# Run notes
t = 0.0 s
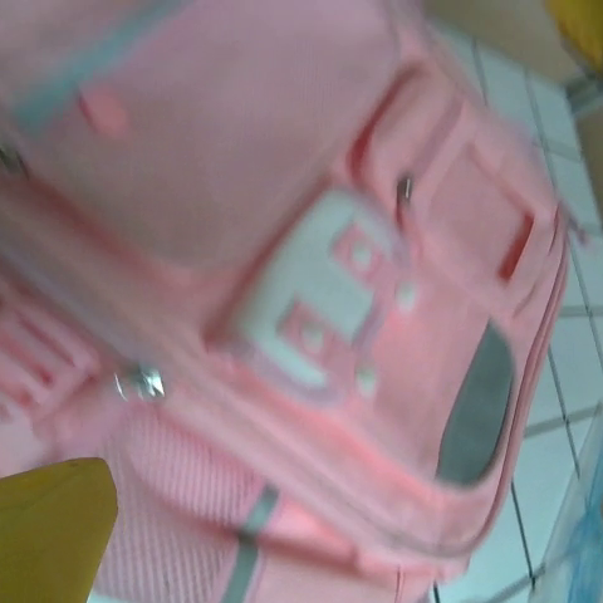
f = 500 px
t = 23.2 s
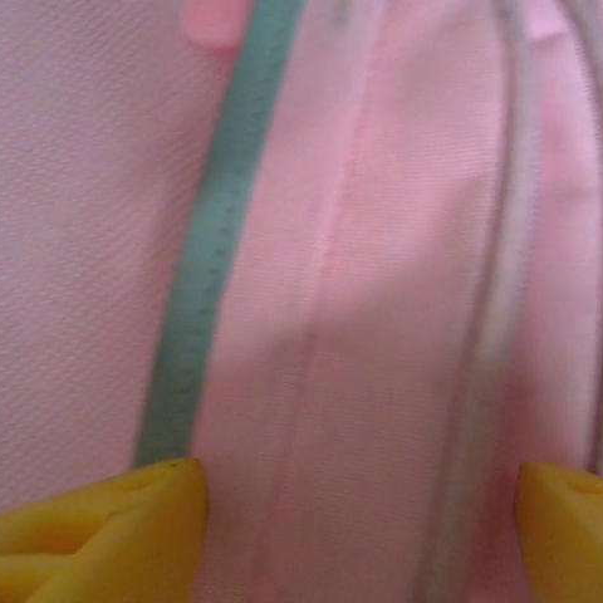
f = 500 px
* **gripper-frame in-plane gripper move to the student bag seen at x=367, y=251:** right by 0.1 cm; up by 3.9 cm
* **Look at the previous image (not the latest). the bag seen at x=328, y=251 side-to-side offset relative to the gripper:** left by 1.3 cm
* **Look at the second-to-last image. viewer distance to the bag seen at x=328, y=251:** 23.5 cm
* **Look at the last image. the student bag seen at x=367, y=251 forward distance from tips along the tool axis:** 2.0 cm
